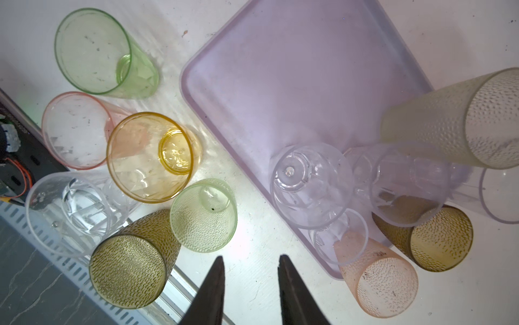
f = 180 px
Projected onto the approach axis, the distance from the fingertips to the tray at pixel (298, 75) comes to 22 centimetres.
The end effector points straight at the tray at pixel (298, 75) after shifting 6 centimetres right and 8 centimetres up.
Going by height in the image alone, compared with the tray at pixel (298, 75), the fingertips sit lower.
